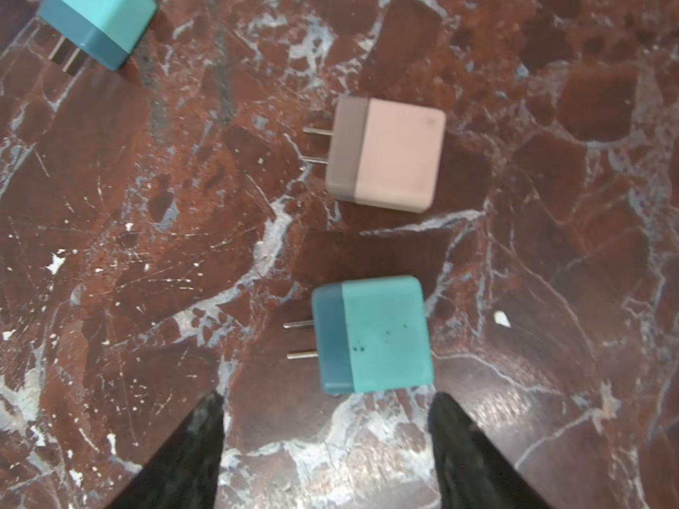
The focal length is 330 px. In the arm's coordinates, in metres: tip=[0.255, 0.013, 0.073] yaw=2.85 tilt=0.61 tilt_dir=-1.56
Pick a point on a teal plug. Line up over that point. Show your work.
Teal plug: at (371, 353)
Going straight down, the gripper lands at: (338, 365)
Error right in the image ~ 0.013 m
Error up in the image ~ 0.005 m
Image right, in the arm's axes = (cos(yaw), sin(yaw)) = (cos(2.85), sin(2.85)) = (-0.958, 0.287)
Image up, in the arm's axes = (-sin(yaw), cos(yaw)) = (-0.287, -0.958)
Move = error right * image right + error up * image up = 0.013 * (-0.958, 0.287) + 0.005 * (-0.287, -0.958) = (-0.014, -0.001) m
Goal = tip + move = (0.255, 0.013) + (-0.014, -0.001) = (0.241, 0.012) m
Distance to move = sqrt((-0.014)**2 + (-0.001)**2) = 0.014 m
Lined up already (within 0.02 m)? 0.014 < 0.02, so yes
